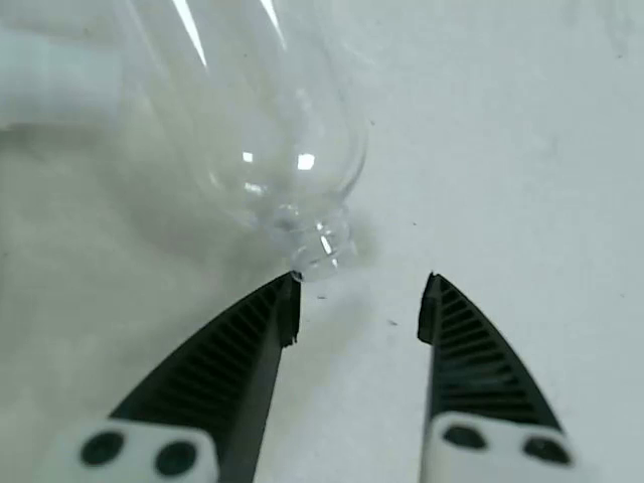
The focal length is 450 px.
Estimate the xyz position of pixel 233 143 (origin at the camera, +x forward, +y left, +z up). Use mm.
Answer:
(133, 29, 29)

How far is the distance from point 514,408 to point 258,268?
3.27 inches

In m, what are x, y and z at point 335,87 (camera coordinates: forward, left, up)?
(0.143, -0.001, 0.049)

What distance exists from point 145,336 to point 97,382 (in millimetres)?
17

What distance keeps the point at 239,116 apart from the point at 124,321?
0.220 ft

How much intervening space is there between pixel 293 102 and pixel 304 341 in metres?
0.077

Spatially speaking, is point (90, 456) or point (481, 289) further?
point (481, 289)

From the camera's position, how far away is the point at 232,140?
0.133 m

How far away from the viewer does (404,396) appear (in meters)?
0.166

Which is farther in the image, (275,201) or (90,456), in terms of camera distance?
(275,201)

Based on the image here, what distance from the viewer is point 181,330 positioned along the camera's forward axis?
0.438 ft

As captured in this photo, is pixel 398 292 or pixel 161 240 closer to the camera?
pixel 161 240

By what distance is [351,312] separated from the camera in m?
0.155

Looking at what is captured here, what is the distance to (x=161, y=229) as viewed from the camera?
0.129 metres

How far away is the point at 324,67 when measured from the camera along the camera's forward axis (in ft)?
0.463

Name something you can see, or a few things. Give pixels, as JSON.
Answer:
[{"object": "clear bottle", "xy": [253, 121]}]

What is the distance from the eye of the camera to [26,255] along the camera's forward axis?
0.386 feet

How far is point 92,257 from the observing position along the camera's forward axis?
123mm
